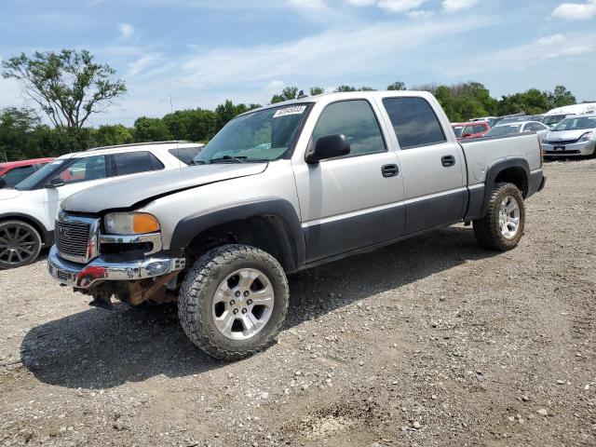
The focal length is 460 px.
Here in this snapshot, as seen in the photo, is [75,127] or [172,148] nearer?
[172,148]

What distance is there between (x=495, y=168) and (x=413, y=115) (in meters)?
1.24

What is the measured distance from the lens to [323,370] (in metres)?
3.17

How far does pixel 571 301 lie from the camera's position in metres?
3.92

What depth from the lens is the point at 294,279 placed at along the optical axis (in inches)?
199

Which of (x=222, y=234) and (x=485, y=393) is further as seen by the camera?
(x=222, y=234)

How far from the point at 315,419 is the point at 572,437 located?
133cm

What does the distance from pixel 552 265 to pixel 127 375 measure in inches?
167

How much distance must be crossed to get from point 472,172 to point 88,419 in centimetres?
418

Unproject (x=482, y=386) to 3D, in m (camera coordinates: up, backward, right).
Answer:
(-0.99, -2.81, 1.13)

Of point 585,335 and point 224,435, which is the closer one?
point 224,435

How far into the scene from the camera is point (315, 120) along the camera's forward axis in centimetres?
390

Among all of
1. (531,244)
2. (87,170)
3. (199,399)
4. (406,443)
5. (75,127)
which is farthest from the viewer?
(75,127)

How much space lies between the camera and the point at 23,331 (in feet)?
14.3

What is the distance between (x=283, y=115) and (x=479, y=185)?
2.34 meters

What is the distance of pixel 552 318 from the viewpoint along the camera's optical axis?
11.9ft

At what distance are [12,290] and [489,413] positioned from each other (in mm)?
5688

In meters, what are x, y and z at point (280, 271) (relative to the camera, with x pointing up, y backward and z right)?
(-0.36, -3.49, -0.13)

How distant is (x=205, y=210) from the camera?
318 cm

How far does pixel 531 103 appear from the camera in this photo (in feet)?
247

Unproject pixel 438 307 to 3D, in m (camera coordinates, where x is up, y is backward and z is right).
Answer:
(-0.74, -4.05, 1.23)

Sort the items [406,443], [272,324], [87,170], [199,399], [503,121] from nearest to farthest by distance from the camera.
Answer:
[406,443] → [199,399] → [272,324] → [87,170] → [503,121]

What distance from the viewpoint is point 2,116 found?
157 feet
